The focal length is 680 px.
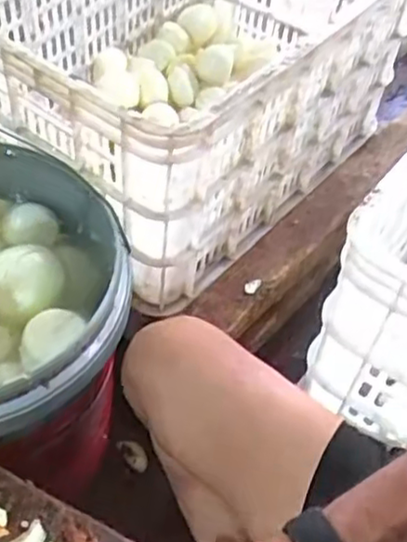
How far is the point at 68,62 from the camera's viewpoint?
0.866 m

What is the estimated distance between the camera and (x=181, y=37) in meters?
0.975

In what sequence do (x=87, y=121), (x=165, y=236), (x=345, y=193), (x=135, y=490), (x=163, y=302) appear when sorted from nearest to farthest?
(x=87, y=121) < (x=165, y=236) < (x=163, y=302) < (x=135, y=490) < (x=345, y=193)

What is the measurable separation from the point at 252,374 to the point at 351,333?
91mm

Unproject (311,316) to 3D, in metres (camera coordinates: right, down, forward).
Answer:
(0.155, 0.066, 0.998)

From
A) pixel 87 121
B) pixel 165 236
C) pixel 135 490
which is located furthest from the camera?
pixel 135 490

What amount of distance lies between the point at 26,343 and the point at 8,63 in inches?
10.72

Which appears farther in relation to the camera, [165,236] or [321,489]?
[165,236]

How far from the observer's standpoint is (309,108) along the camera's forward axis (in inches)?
31.28

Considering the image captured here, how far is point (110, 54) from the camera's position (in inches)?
35.65

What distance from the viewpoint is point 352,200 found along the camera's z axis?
95.7 cm

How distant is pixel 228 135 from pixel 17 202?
22.9cm

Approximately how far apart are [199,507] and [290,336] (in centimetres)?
46.0

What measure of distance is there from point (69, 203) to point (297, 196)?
1.181ft

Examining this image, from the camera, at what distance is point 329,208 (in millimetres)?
923

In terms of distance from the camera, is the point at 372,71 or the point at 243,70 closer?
the point at 372,71

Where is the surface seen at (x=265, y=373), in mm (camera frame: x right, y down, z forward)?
(52, 87, 579)

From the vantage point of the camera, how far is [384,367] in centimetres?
57.9

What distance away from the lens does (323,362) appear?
0.637m

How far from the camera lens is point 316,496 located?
531 millimetres

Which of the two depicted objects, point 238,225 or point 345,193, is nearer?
point 238,225

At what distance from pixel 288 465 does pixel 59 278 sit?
26.8 centimetres

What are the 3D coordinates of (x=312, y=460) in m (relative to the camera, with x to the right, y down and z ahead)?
(0.083, 0.145, 0.523)
